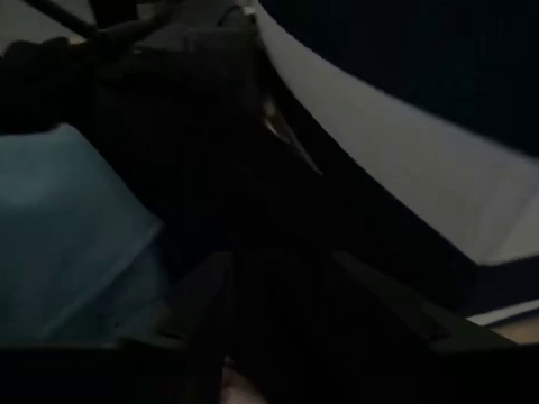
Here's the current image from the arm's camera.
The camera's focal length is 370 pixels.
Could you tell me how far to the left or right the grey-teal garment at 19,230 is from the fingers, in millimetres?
Around 112 millimetres to the left.
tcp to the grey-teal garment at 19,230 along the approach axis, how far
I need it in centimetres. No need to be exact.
5 centimetres along the approach axis.
